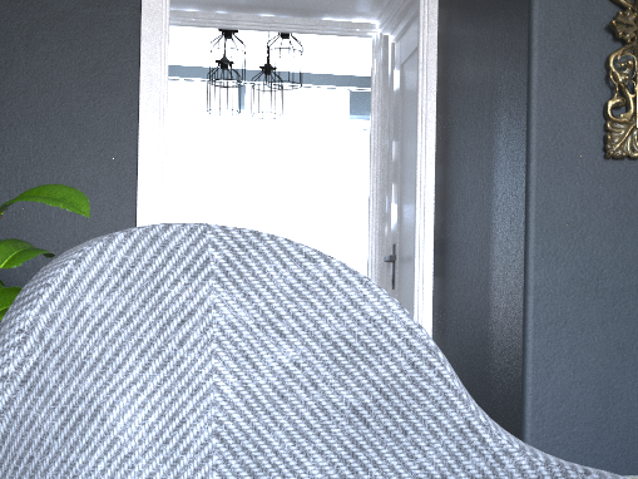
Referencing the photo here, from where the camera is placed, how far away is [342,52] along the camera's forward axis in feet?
28.9

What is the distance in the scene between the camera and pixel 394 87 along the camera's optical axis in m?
5.28

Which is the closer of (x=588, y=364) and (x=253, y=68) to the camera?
(x=588, y=364)

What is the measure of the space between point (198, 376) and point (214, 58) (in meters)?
8.17

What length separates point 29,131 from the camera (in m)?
4.18

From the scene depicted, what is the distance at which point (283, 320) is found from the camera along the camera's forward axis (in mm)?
1146

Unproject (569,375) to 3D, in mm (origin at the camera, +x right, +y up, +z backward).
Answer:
(730, -396, -3212)

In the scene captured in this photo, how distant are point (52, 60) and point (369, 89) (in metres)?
5.10

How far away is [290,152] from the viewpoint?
895cm

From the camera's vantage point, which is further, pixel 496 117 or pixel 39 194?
pixel 496 117

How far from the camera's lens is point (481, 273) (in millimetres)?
3662

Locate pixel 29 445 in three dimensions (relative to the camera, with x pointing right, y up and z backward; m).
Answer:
(-0.25, -0.18, -0.94)

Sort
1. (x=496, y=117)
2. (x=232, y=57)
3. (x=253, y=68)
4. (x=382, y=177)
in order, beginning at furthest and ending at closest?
(x=253, y=68), (x=232, y=57), (x=382, y=177), (x=496, y=117)

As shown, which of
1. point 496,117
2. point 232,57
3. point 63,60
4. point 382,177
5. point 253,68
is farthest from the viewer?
point 253,68

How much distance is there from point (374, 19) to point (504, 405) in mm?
2493

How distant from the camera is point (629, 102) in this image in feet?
10.8

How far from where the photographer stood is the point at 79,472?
100 centimetres

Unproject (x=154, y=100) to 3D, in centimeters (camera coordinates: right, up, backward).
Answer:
(-61, 51, -422)

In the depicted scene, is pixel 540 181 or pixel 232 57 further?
pixel 232 57

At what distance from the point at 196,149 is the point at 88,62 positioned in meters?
4.57

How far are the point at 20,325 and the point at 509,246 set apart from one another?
2.56 metres

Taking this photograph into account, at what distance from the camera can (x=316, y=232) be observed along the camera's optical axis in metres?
8.87

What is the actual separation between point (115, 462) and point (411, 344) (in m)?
0.32
